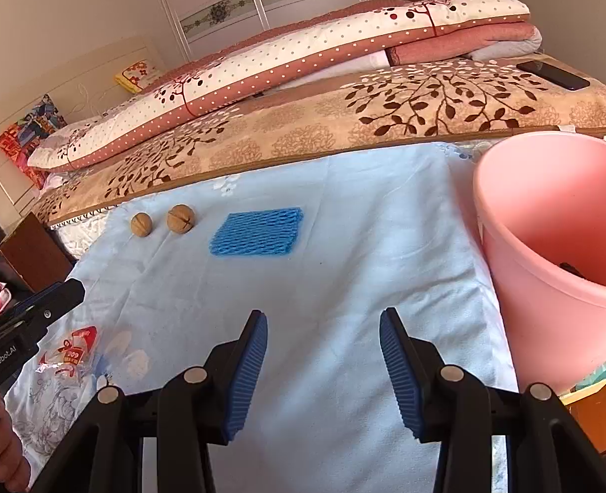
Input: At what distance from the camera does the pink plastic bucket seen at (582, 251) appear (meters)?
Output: 0.25 m.
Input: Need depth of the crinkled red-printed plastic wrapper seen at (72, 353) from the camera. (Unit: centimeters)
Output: 22 cm.
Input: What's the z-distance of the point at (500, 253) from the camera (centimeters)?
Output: 17 cm.
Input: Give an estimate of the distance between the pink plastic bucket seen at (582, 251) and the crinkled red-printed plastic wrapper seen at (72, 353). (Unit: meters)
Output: 0.56 m.
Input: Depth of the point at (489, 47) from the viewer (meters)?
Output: 0.47 m.
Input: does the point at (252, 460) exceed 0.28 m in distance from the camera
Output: No.
